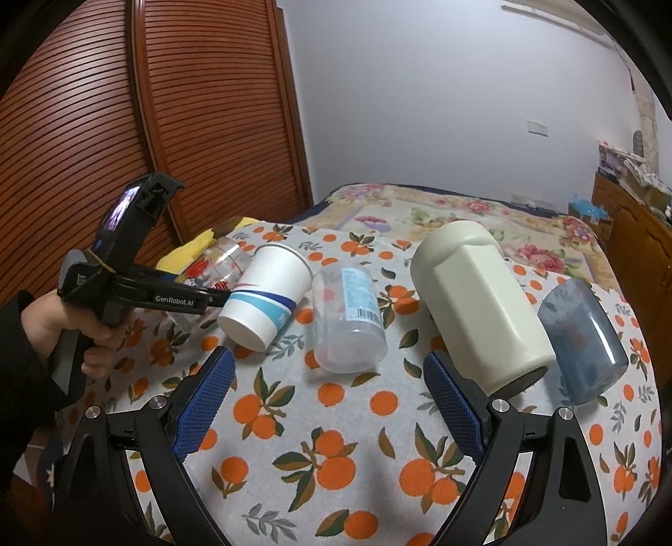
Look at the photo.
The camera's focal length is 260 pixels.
Pixel (153, 331) sits 10.0 inches from the camera.
Pixel (286, 318) lies at roughly 8.8 inches from the camera.
In this photo, of pixel (370, 365) and pixel (417, 65), the more distant one is pixel (417, 65).
In camera coordinates, pixel (308, 367) has a depth of 8.1 inches.
Along the camera's viewing axis, pixel (384, 157) is 74.9 inches out.
Looking through the camera, pixel (225, 369) is about 4.0 inches away.
